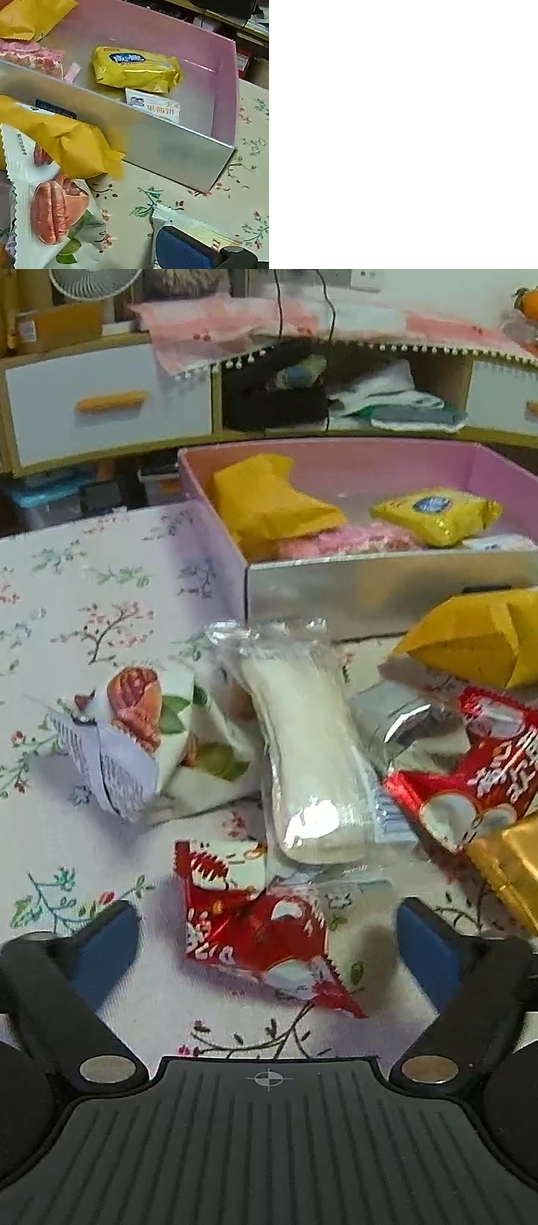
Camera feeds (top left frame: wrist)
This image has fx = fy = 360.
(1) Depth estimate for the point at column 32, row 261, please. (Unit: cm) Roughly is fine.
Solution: Around 13 cm
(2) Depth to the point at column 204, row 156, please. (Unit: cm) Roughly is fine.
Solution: Around 24 cm
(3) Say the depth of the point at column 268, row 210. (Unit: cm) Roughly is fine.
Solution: Around 27 cm
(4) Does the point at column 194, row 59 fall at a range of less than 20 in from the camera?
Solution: Yes
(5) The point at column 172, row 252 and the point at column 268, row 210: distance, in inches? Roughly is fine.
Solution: Around 7 in
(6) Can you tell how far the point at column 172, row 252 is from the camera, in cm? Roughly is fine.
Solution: Around 12 cm
